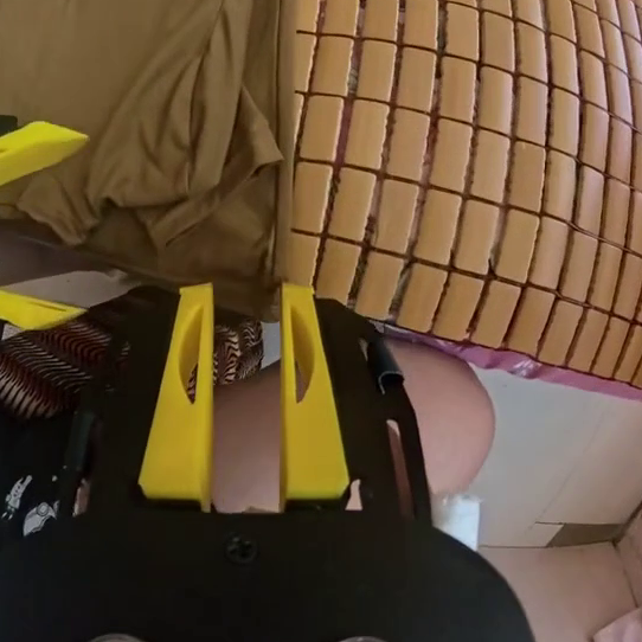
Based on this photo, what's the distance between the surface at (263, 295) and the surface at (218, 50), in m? 0.159 metres
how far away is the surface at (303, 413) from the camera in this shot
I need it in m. 0.076 metres
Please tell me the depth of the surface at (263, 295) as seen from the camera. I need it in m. 0.211 metres
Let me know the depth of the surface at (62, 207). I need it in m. 0.195 metres
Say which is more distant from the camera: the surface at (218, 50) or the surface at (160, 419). the surface at (218, 50)
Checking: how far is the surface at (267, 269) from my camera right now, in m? 0.203 metres
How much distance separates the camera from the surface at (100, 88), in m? 0.175 metres
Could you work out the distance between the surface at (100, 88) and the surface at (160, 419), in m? 0.259 metres
